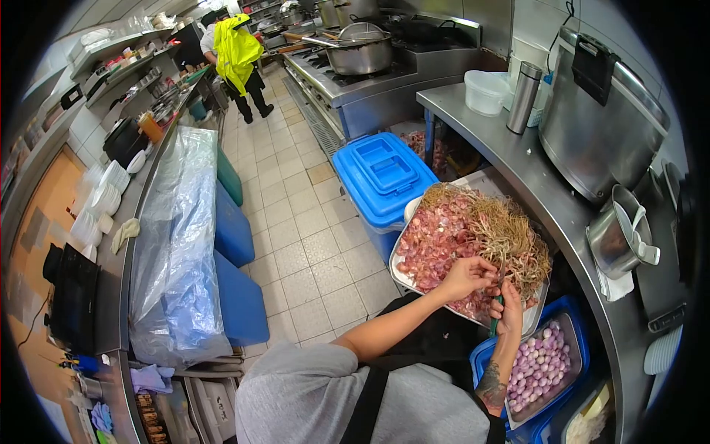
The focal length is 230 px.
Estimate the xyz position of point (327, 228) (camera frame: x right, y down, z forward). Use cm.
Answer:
(-12.5, -1.6, 149.4)

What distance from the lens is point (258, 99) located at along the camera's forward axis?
242.1 cm

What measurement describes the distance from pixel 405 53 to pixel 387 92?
0.24 metres

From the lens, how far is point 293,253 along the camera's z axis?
56.69 inches

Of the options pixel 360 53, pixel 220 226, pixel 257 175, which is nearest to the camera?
pixel 360 53

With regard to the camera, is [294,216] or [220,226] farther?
[294,216]

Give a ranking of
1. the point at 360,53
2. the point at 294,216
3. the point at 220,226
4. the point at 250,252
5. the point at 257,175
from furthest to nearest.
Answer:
the point at 257,175 → the point at 294,216 → the point at 250,252 → the point at 220,226 → the point at 360,53

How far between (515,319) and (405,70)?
1.08 m

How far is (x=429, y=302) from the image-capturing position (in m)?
0.38

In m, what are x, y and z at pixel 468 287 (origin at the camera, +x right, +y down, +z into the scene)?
(0.234, 0.109, 0.385)

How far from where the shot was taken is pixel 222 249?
3.607 feet

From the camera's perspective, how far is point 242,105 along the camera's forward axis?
242.2 centimetres

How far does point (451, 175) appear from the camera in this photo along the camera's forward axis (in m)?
1.42

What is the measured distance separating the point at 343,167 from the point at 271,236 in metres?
0.85

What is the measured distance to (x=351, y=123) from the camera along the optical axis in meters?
0.97

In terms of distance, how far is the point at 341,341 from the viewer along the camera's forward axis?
380 millimetres

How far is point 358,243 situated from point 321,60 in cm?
119.9

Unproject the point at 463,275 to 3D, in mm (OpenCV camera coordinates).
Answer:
(227, 86, 396)

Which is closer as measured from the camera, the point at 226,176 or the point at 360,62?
the point at 360,62

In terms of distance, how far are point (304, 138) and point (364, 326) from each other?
6.749ft

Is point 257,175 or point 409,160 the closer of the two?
point 409,160

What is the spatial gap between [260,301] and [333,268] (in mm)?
487

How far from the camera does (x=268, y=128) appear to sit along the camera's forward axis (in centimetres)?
238.0
